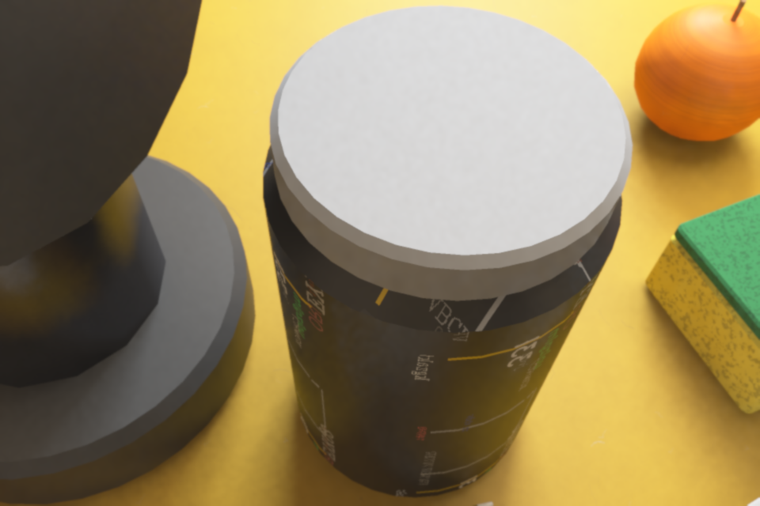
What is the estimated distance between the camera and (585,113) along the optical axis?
15.4cm

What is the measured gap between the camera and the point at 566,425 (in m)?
0.262

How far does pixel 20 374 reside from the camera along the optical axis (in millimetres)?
221

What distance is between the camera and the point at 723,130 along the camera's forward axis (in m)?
0.320

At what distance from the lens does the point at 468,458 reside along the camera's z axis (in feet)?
0.708

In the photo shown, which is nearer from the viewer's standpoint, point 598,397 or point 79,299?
point 79,299

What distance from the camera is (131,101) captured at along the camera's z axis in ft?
0.537

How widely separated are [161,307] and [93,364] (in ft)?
0.094

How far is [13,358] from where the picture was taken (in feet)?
0.700

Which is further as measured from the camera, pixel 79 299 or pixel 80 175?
pixel 79 299

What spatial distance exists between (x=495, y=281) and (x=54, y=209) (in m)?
0.095

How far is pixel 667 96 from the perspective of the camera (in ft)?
1.039

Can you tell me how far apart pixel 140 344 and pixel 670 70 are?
24.6cm

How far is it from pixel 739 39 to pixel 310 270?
245mm

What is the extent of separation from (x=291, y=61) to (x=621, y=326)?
211 millimetres

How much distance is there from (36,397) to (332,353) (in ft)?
0.374

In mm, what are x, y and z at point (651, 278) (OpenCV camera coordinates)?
(111, 10, 291)

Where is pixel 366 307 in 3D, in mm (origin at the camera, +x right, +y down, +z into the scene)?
(-3, 11, 147)

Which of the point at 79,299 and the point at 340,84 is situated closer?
the point at 340,84

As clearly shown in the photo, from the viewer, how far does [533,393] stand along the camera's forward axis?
201mm

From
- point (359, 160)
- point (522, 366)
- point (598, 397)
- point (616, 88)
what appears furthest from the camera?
point (616, 88)

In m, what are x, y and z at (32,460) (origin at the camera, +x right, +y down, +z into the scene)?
(-0.104, 0.063, 0.215)

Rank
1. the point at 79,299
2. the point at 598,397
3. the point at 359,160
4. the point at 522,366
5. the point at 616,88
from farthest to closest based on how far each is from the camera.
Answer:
the point at 616,88, the point at 598,397, the point at 79,299, the point at 522,366, the point at 359,160
